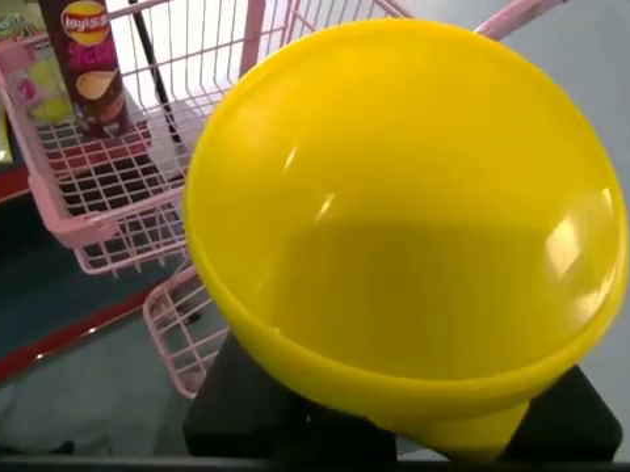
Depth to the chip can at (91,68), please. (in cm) 51.5
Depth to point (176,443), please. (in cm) 94.2
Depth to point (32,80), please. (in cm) 66.0
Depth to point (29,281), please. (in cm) 94.8
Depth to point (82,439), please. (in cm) 93.0
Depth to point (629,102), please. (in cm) 179.2
